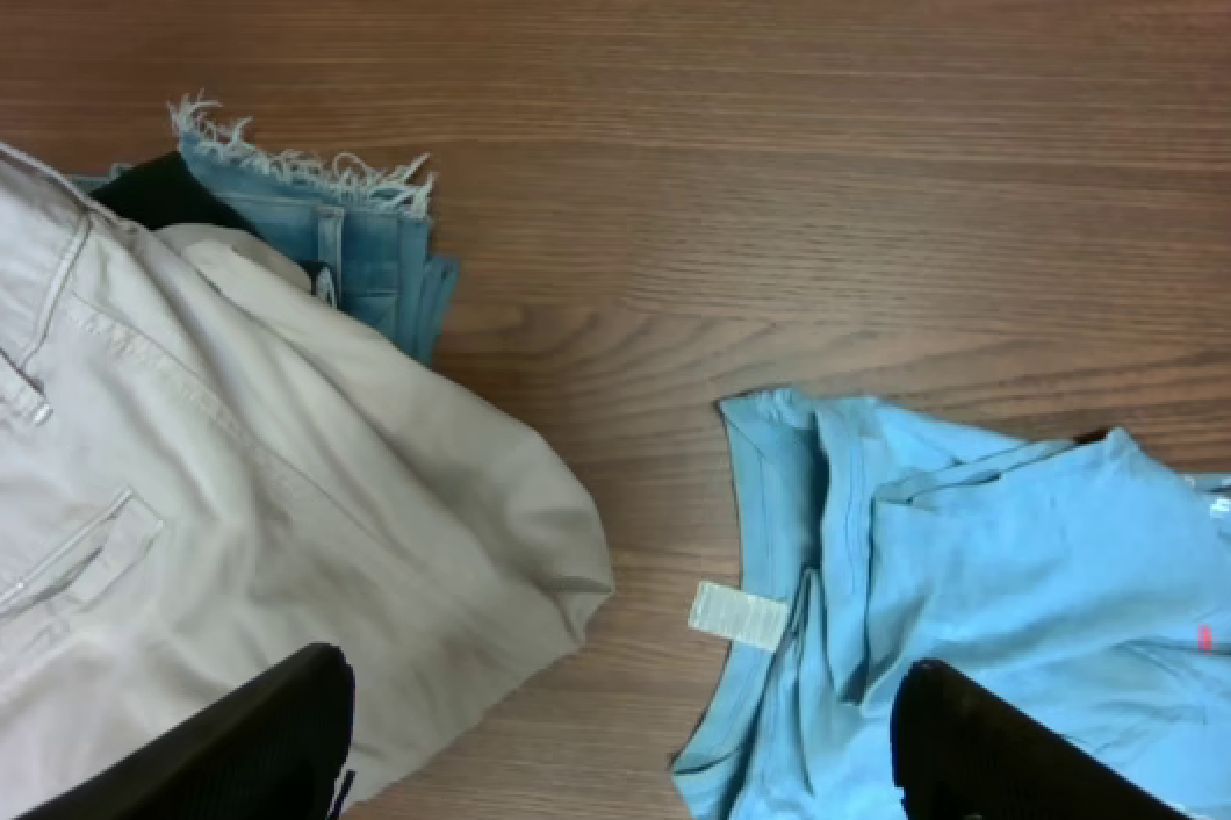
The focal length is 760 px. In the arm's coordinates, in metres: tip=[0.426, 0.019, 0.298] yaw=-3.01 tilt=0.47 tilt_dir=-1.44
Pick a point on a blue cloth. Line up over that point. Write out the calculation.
Blue cloth: at (1141, 593)
Where the gripper would land: (627, 494)
Gap right in the picture ≈ 0.271 m
Gap up in the picture ≈ -0.051 m
Picture right, in the arm's axes = (cos(yaw), sin(yaw)) = (cos(-3.01), sin(-3.01)) = (-0.991, -0.131)
Picture up, in the arm's axes = (-sin(yaw), cos(yaw)) = (0.131, -0.991)
Move = gap right * picture right + gap up * picture up = 0.271 * (-0.991, -0.131) + (-0.051) * (0.131, -0.991) = (-0.275, 0.015) m
Target = tip + move = (0.426, 0.019) + (-0.275, 0.015) = (0.151, 0.034) m
Distance to move = sqrt((-0.275)^2 + 0.015^2) = 0.275 m
Lined up before moving (within 0.02 m)? 0.275 >= 0.02, so no
